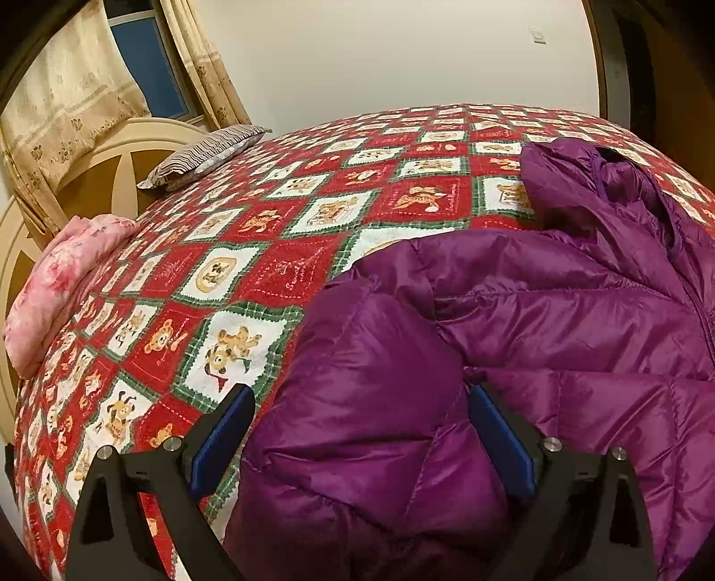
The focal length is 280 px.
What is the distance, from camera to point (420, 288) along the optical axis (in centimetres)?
12.0

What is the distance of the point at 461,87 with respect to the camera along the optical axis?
120.7 centimetres

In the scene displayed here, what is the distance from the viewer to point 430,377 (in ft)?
0.325

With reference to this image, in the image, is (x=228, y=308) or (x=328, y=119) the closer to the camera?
(x=228, y=308)

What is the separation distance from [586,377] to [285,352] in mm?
151

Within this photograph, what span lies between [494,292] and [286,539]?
12.4 centimetres

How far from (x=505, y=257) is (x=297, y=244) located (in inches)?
7.01

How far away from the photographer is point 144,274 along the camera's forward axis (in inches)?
12.41

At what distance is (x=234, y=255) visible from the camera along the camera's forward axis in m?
0.261

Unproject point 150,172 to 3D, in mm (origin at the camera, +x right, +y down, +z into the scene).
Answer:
(-978, -633, 883)

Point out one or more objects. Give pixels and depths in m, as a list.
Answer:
- purple jacket (558, 322): 0.090 m

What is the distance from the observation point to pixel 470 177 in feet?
0.790

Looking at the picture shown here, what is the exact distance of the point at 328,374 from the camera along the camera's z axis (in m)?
0.093

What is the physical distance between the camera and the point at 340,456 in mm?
79

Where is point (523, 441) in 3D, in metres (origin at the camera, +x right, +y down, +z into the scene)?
(0.048, 0.039, 0.064)

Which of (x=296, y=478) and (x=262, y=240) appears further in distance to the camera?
(x=262, y=240)

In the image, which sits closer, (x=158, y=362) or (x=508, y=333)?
(x=508, y=333)

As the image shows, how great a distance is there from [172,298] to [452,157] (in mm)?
371
